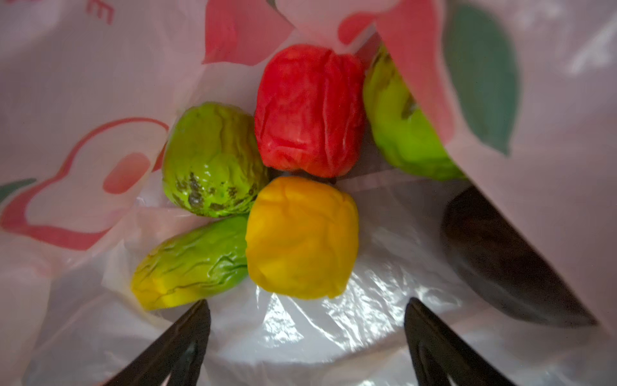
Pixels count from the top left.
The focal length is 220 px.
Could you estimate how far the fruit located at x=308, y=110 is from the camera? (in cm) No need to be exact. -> The fruit located at x=308, y=110 sits about 10 cm away.
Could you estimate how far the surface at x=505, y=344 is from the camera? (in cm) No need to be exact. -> The surface at x=505, y=344 sits about 12 cm away.
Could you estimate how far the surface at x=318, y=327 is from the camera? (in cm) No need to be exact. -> The surface at x=318, y=327 sits about 16 cm away.
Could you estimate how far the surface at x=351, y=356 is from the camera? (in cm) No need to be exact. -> The surface at x=351, y=356 sits about 15 cm away.
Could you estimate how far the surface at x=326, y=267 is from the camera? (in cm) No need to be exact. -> The surface at x=326, y=267 sits about 11 cm away.
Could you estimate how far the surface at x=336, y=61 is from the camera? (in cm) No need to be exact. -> The surface at x=336, y=61 sits about 10 cm away.
